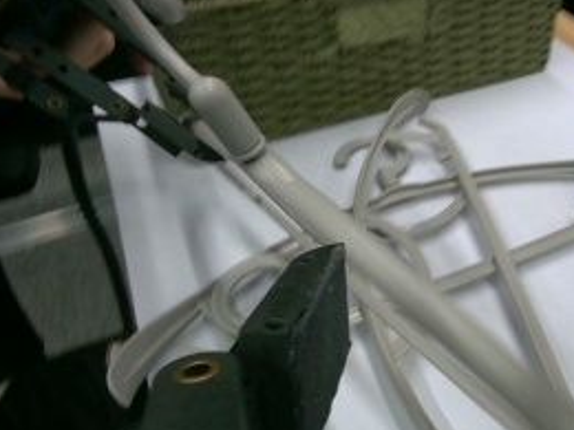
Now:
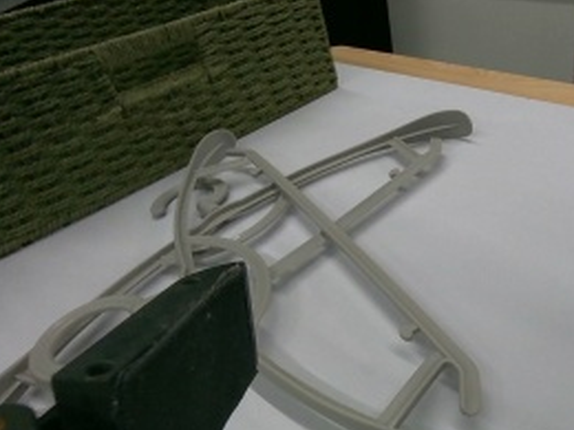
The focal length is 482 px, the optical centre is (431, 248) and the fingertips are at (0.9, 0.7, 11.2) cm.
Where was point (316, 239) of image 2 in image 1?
[486, 264]
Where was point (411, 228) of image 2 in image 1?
out of view
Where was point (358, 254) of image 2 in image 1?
[521, 297]
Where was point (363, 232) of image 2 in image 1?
[531, 270]
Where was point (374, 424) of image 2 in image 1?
out of view
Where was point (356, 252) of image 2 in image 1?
[520, 293]
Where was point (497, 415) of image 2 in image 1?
out of view
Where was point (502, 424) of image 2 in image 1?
out of view
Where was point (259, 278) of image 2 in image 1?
[422, 288]
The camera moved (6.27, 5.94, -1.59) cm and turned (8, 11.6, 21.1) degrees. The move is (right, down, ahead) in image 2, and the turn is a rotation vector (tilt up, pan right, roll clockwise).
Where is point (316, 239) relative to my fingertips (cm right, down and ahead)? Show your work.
Match in image 1: (486, 264)
Lens distortion: small
Corrected for the turn = (486, 264) rotated by (-8, -11.6, -21.1) degrees = (405, 327)
Disparity in x = 405 - 316 = 89 px
Pixels from centre = 405 - 431 = -26 px
Depth = (focal length × move right - pixels from centre × move ahead) / disparity = (482 × 6.27 - (-26) × (-1.59)) / 89 = (3022.14 - 41.34) / 89 = 2980.8 / 89 = 33.5 cm
Right of the camera = (x - centre x) × depth / focal length = (316 - 431) × 33.5 / 482 = -8.0 cm
Down from the camera = (y - centre y) × depth / focal length = (239 - 248) × 33.5 / 482 = -0.6 cm
Offset = (right, down, depth) - fingertips = (-8.0, -0.6, 33.5) - (0.9, 0.7, 11.2) = (-8.9, -1.3, 22.3) cm
Would the fingertips close on that exact spot? no
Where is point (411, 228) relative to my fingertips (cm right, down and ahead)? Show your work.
Match in image 1: out of view, so can't triangulate
Estimated depth ≈ 35.3 cm
Right of the camera = (x - centre x) × depth / focal length = (411 - 431) × 35.3 / 482 = -1.5 cm
Down from the camera = (y - centre y) × depth / focal length = (228 - 248) × 35.3 / 482 = -1.5 cm
Offset = (right, down, depth) - fingertips = (-1.5, -1.5, 35.3) - (0.9, 0.7, 11.2) = (-2.4, -2.2, 24.1) cm
Would the fingertips close on that exact spot? no
